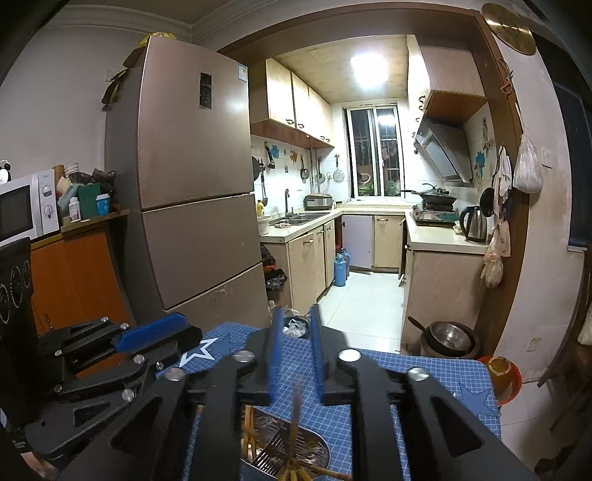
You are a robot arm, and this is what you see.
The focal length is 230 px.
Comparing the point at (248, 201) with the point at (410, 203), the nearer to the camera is the point at (248, 201).
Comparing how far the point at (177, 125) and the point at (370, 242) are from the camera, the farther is the point at (370, 242).
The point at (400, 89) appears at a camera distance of 2.01 metres.
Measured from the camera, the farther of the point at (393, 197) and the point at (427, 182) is the point at (393, 197).
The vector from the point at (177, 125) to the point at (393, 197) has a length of 2.90 metres.
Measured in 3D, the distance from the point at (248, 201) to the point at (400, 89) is 2.49 metres.
